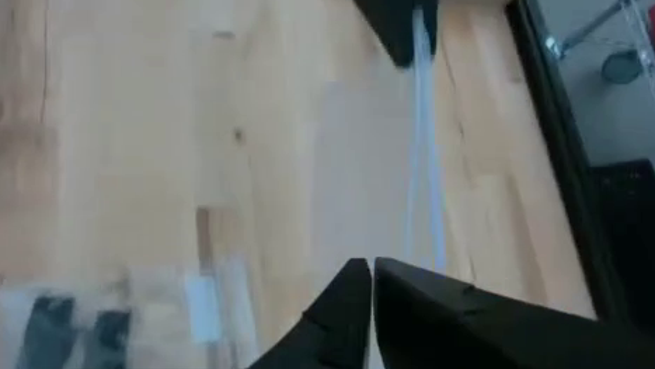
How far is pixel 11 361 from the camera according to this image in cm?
26.9

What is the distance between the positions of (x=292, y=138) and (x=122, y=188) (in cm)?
13.8

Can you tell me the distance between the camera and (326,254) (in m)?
0.359

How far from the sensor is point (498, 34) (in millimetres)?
510

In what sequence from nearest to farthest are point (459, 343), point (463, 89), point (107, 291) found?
1. point (459, 343)
2. point (107, 291)
3. point (463, 89)

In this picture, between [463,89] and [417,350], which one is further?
[463,89]

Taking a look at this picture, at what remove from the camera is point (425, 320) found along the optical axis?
0.073 m

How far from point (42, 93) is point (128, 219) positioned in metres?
0.113

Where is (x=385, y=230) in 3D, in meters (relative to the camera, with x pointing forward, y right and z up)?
(0.383, 0.048, -0.039)

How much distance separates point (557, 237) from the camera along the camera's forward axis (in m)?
0.443

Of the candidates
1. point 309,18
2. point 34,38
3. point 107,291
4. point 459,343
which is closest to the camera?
point 459,343

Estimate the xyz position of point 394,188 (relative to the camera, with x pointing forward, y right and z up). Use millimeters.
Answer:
(399, 59, -4)

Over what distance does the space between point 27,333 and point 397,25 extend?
28.5cm

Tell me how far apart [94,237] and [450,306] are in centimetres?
29.9

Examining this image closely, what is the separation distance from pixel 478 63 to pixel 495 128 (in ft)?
0.246

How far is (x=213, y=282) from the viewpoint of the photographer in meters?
0.323

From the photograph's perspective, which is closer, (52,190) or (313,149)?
(52,190)

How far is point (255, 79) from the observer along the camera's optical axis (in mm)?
390

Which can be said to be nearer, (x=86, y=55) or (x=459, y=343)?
(x=459, y=343)

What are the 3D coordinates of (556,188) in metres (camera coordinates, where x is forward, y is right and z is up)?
(0.463, 0.233, -0.004)

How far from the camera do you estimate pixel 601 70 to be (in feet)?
5.575

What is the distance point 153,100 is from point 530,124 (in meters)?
0.372

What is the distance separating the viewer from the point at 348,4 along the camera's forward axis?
0.452 meters
